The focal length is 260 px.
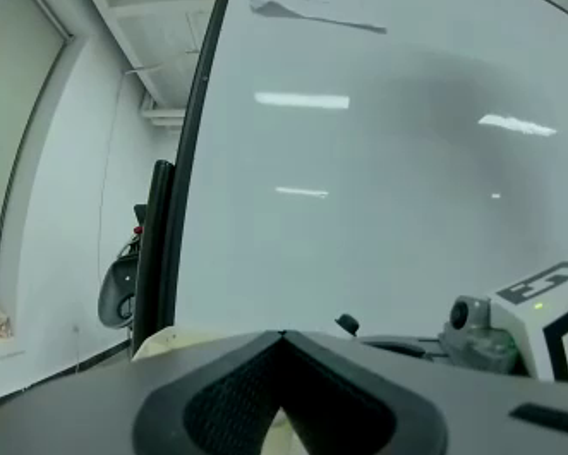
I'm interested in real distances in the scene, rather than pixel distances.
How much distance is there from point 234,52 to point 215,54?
2.5cm

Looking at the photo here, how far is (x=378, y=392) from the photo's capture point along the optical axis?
64mm

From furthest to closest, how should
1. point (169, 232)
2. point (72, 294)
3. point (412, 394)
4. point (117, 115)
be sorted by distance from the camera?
point (117, 115) → point (72, 294) → point (169, 232) → point (412, 394)

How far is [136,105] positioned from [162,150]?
635 mm

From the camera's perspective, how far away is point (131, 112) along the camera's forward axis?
2.243 m

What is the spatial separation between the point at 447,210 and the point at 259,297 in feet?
0.752

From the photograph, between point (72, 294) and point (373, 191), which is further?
point (72, 294)

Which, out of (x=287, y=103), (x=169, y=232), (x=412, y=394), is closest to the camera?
(x=412, y=394)

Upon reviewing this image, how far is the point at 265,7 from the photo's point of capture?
0.987 ft

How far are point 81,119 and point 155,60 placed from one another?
0.878m

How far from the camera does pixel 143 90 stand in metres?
2.350

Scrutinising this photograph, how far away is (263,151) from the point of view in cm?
27.3

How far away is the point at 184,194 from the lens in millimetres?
258

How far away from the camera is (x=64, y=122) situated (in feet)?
4.817

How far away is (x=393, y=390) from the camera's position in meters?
0.064

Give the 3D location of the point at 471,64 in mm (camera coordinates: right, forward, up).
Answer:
(283, 297, 241)

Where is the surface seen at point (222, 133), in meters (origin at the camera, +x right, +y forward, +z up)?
(-0.069, 0.273, 0.105)

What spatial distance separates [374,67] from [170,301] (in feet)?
1.199

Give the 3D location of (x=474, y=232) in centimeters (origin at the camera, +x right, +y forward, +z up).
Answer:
(22.4, 26.6, -0.8)

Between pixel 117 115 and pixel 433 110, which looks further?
pixel 117 115

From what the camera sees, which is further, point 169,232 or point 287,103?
point 287,103

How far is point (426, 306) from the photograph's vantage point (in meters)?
0.255

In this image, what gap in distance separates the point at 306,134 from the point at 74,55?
2.304m
